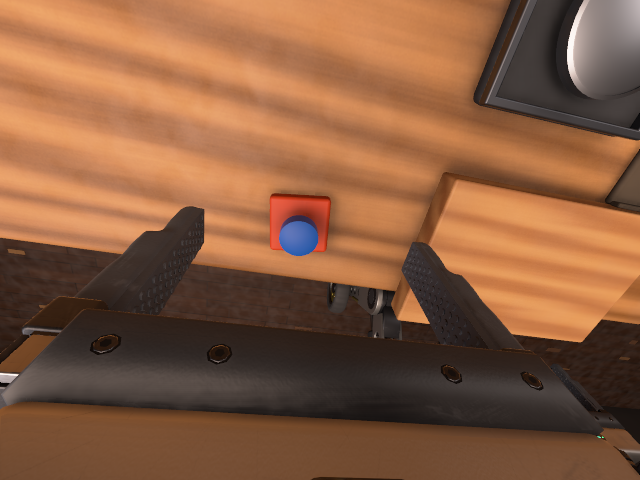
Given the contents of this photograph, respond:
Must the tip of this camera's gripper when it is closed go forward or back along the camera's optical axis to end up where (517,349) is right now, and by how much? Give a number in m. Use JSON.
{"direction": "back", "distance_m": 0.061}

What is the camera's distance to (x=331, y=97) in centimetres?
24.2

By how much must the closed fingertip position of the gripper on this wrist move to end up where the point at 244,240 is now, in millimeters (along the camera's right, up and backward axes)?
(-76, 0, -149)

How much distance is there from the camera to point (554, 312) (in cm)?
33.0

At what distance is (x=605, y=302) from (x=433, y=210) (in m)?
0.24

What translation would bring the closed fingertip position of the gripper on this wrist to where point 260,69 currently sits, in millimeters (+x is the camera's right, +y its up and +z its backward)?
(-44, 141, -77)

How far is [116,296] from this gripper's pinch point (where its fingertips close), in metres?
0.09

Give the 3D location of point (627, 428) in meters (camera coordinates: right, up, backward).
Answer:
(1.902, -1.166, -1.733)

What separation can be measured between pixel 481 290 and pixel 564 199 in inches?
4.60

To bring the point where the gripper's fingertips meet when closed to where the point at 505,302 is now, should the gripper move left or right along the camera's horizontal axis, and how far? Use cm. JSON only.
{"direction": "right", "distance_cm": 21.6}

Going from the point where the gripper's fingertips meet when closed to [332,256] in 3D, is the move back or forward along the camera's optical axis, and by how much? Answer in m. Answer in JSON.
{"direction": "forward", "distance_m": 0.163}

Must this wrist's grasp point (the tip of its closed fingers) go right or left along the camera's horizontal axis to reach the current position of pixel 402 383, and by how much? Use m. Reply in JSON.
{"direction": "right", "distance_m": 0.022}

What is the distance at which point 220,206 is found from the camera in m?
0.28

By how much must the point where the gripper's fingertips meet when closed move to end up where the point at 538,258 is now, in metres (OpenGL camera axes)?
(0.233, -0.018, -0.140)

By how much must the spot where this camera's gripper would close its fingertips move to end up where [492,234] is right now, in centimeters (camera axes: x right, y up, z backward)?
(17.6, 0.6, -12.4)

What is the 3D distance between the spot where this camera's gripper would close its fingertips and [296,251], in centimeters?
10.9

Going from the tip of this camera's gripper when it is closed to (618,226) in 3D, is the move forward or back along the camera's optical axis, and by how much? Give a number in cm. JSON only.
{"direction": "forward", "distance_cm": 12.7}

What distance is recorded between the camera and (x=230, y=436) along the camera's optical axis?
43 millimetres

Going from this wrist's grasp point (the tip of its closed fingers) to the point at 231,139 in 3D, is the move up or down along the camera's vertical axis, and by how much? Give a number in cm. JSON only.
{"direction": "up", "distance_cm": 9.2}
